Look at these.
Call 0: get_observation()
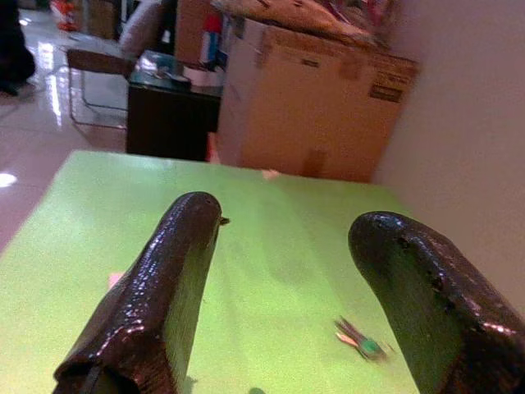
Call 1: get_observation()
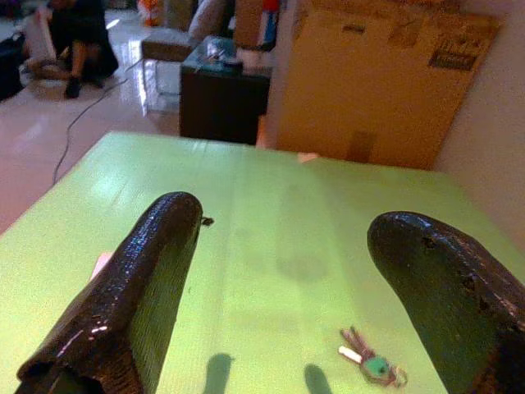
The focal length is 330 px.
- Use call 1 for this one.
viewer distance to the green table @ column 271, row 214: 425 millimeters.
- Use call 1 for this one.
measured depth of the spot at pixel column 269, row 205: 443 millimeters.
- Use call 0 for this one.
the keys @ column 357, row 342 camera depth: 333 millimeters.
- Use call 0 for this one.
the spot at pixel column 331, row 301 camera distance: 380 millimeters.
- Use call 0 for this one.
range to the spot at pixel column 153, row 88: 914 millimeters.
